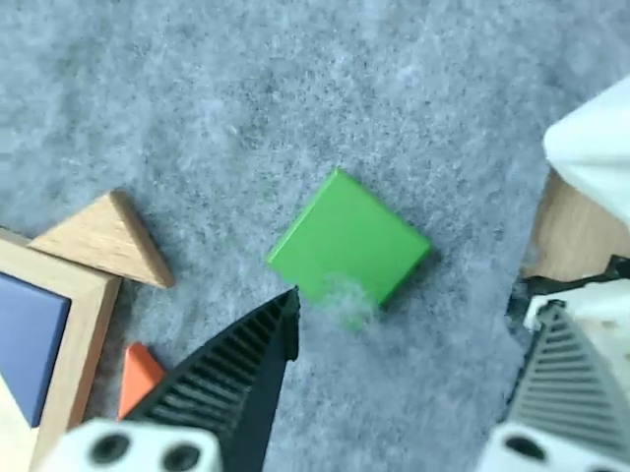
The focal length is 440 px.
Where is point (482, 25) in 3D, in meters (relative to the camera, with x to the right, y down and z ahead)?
(0.045, -0.056, 0.119)

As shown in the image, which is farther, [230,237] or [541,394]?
[230,237]

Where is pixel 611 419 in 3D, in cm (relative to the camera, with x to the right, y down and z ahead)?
(5.1, 3.1, 7.6)

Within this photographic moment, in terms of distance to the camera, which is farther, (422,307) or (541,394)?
(422,307)

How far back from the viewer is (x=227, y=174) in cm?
13.3

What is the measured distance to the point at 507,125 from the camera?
122 mm

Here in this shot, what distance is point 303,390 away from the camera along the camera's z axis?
143 millimetres

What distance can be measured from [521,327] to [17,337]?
15.6 centimetres

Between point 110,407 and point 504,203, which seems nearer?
point 504,203

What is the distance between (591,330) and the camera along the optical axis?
0.118 metres

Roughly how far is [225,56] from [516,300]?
0.361ft

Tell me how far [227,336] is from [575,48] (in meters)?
0.117

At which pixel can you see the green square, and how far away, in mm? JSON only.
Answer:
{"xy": [346, 246], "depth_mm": 131}

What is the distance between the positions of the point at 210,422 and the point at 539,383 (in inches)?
2.50

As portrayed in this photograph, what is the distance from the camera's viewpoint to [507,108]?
0.121 metres

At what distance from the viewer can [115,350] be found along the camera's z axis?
0.487 ft

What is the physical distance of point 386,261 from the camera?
130 mm

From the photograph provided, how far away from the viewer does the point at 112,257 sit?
0.134 metres
